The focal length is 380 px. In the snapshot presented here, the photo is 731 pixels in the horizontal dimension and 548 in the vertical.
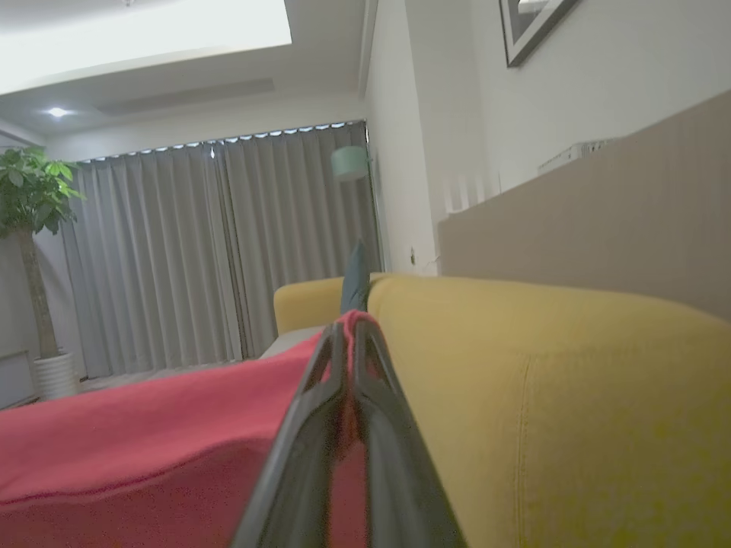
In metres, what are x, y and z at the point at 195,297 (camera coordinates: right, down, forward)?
(-1.612, 0.226, 3.476)

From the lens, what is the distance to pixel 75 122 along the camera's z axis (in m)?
3.345

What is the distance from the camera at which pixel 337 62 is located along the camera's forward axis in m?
3.105

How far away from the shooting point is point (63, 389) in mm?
2662

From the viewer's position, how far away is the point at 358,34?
2770 mm

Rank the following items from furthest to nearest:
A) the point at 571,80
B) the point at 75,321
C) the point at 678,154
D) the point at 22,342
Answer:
the point at 75,321 → the point at 22,342 → the point at 571,80 → the point at 678,154

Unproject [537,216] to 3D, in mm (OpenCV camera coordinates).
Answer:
(374, -124, 846)

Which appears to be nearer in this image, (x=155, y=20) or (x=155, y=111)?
(x=155, y=20)

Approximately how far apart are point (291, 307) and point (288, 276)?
0.884 metres

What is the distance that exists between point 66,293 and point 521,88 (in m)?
3.903

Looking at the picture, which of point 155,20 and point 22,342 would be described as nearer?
point 155,20

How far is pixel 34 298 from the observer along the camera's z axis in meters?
2.736

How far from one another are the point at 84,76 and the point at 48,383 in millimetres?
2286

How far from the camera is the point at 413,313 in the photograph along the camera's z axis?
840mm

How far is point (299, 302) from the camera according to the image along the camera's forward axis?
269.5cm

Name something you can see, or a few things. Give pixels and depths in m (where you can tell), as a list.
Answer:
- red cloth garment (87,441)
- rounded yellow sofa backrest (544,380): 0.354 m

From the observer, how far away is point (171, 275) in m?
3.465

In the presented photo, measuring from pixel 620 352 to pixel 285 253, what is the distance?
3350 millimetres
